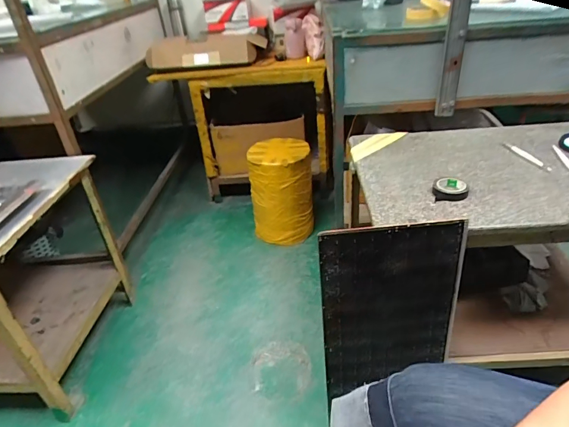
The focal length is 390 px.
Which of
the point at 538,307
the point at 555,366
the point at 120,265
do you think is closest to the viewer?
the point at 555,366

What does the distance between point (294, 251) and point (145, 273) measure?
51.9cm

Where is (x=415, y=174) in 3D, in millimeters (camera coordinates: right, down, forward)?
(274, -81, 814)

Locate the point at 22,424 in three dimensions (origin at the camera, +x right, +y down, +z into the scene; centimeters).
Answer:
(-61.6, 49.7, 94.5)

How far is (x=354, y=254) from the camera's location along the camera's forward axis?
65.1cm

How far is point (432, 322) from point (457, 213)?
0.693ft

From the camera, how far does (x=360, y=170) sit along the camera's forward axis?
83.6 centimetres

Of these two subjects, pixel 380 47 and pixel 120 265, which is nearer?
pixel 380 47

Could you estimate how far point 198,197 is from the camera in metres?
1.741

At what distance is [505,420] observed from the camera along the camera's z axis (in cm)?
42.5

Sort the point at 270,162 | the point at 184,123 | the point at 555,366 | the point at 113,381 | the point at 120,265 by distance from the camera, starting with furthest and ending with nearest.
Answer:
the point at 184,123
the point at 270,162
the point at 120,265
the point at 113,381
the point at 555,366

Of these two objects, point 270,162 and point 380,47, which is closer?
point 380,47

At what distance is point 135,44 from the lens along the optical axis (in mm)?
1339

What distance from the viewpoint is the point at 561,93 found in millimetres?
1018

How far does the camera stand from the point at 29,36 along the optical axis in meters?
0.855

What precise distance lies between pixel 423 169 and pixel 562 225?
275 mm

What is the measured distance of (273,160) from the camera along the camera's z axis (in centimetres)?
129.3

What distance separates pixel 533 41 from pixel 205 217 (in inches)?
46.95

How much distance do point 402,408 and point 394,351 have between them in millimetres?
277

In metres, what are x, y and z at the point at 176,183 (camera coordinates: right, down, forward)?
(-0.470, -0.131, 1.736)

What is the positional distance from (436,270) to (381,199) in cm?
15.9

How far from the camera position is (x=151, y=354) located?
3.552 ft

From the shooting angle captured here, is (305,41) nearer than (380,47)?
No
